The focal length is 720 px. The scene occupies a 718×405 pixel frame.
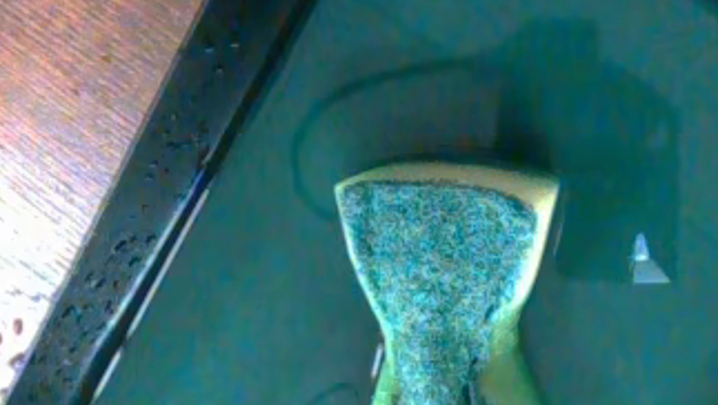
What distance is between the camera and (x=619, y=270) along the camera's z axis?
18.7 cm

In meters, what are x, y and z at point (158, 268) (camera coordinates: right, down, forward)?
(-0.055, 0.019, 0.215)

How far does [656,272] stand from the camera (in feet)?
0.605

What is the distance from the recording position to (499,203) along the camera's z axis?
16.4cm

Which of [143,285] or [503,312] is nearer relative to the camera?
[503,312]

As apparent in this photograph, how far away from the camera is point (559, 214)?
188mm

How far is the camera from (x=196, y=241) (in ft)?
0.702

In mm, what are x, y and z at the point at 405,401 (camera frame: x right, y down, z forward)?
(12, 51, 183)

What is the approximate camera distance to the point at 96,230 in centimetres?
17.6

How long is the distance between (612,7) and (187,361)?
0.511ft

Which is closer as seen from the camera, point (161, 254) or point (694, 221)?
point (694, 221)

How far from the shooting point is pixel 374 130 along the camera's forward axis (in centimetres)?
19.6

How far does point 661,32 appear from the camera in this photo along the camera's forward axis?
0.571 feet

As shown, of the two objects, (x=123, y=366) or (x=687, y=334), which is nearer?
(x=687, y=334)

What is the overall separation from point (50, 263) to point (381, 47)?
0.119 m

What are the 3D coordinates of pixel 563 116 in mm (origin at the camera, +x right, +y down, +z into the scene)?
(53, -22, 184)

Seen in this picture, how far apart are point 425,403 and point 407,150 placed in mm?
67

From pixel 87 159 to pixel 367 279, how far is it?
0.305 feet

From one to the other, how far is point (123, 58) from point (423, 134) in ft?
0.279

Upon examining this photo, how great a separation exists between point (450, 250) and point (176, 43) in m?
0.095

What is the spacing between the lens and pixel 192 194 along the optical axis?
205 mm
